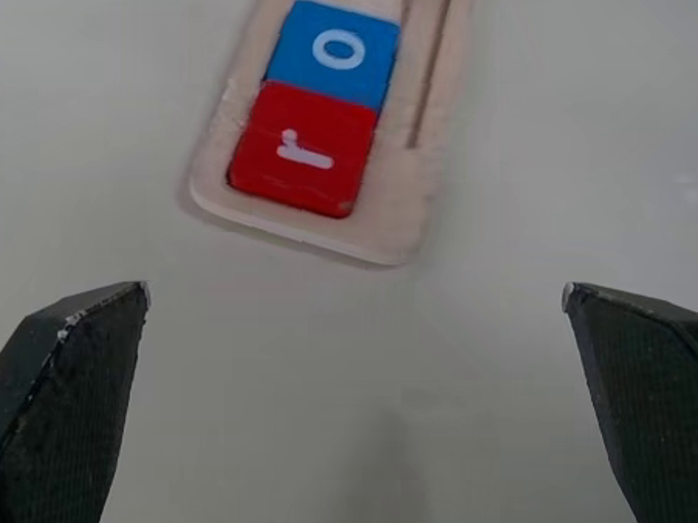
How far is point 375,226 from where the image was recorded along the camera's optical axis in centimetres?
14.6

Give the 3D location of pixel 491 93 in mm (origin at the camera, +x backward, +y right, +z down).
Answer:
(-167, 38, -45)

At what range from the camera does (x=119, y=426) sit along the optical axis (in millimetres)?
84

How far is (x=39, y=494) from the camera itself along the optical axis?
6.1cm

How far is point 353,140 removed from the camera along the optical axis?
0.155 metres

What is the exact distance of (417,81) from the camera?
0.543 ft

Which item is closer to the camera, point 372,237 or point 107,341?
point 107,341

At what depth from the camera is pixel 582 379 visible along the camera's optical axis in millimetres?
129

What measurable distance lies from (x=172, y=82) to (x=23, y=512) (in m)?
0.124

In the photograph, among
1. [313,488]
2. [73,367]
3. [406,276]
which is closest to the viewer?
[73,367]

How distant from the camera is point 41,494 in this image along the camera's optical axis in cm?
6.1

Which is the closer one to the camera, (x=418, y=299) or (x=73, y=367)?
(x=73, y=367)

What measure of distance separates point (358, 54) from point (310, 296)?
7.2cm

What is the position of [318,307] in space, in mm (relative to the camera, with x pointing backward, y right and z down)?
(-135, -7, 10)

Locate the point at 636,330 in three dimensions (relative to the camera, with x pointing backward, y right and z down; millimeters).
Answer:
(-84, 38, 9)

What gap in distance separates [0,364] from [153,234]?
7.5 cm

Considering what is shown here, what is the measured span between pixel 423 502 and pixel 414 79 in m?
0.106

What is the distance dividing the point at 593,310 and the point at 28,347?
0.257ft

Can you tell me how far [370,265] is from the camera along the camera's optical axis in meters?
0.142

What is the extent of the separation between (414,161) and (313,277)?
0.135 ft

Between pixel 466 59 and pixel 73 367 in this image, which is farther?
pixel 466 59

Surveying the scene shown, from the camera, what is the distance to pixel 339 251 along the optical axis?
0.465 ft

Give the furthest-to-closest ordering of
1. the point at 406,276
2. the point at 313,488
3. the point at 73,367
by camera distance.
the point at 406,276 > the point at 313,488 > the point at 73,367
